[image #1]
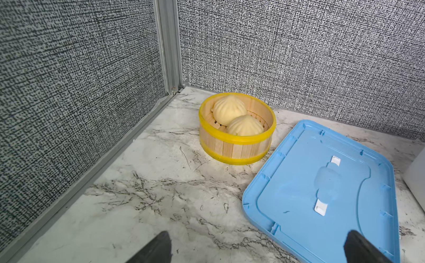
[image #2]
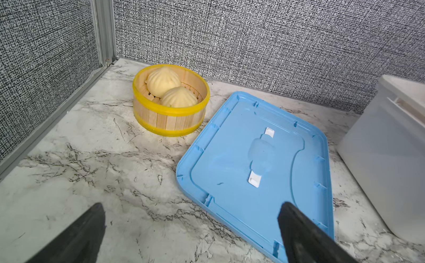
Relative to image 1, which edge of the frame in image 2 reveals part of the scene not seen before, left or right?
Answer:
right
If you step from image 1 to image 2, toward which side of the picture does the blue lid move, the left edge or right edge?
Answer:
left edge
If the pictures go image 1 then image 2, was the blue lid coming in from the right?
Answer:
yes
